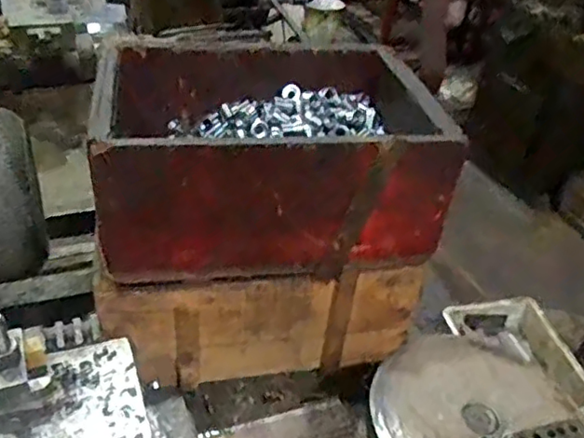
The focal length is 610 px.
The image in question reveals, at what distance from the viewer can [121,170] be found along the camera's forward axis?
0.526 m

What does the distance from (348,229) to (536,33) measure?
5.745 feet

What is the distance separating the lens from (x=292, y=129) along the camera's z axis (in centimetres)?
66.2

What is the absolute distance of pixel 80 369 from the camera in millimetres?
479

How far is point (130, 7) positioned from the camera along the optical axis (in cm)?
123.0

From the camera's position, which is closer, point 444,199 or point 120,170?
point 120,170

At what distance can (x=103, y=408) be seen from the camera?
454 mm

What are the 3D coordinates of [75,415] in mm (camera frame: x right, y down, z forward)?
(-160, 145, 448)

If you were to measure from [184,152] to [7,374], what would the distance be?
0.227m

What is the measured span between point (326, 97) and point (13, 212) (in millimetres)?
385

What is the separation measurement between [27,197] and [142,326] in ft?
0.581

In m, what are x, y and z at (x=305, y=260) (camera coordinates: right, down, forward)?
(0.013, 0.043, 0.641)

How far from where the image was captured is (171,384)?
686mm

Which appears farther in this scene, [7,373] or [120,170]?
[120,170]

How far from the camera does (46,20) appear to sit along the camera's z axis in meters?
1.129

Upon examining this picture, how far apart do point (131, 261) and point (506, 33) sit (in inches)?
95.93

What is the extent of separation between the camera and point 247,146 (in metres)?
0.544

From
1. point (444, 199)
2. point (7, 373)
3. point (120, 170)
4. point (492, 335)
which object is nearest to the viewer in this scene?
point (7, 373)

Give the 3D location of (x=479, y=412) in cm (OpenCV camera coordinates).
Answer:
(16.5, 17.1, 55.4)

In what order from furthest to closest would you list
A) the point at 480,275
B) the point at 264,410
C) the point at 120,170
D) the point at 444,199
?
the point at 480,275, the point at 264,410, the point at 444,199, the point at 120,170

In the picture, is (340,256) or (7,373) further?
(340,256)

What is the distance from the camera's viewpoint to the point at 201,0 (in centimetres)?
121.5

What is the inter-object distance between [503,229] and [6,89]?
5.817 feet
